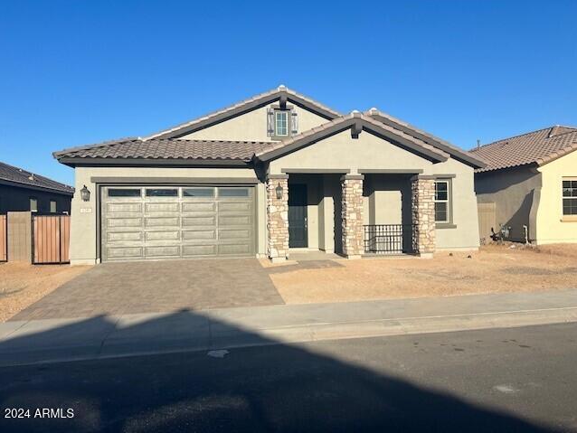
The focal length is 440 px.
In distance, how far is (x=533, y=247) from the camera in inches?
711

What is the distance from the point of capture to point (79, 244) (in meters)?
14.3

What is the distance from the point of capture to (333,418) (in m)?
4.15

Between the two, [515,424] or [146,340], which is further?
[146,340]

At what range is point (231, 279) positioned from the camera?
37.8ft

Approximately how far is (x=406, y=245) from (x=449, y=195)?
2.88 meters

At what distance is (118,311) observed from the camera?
846cm

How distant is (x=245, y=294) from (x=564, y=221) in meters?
15.6

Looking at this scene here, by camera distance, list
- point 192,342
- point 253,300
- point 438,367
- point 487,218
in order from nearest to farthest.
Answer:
point 438,367 < point 192,342 < point 253,300 < point 487,218

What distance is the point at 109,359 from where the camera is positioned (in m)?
6.10

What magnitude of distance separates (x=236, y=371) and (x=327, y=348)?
1.55 m

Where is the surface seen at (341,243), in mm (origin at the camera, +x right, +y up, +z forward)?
(1931, -989, 15900)

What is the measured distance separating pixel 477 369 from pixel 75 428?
178 inches

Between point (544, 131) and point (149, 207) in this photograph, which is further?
point (544, 131)

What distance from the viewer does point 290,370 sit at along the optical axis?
5475 mm

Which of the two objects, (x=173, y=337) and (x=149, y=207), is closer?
(x=173, y=337)

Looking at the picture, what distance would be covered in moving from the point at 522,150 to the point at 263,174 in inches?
542

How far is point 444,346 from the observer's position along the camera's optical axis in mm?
6377

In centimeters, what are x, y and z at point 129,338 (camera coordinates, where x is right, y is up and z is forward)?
(-249, -191, 682)

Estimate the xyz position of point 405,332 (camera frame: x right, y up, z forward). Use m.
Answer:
(1.94, -1.92, 7.22)

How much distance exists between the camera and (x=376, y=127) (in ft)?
48.3

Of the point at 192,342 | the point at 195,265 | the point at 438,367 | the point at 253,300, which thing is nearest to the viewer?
the point at 438,367

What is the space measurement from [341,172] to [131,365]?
409 inches
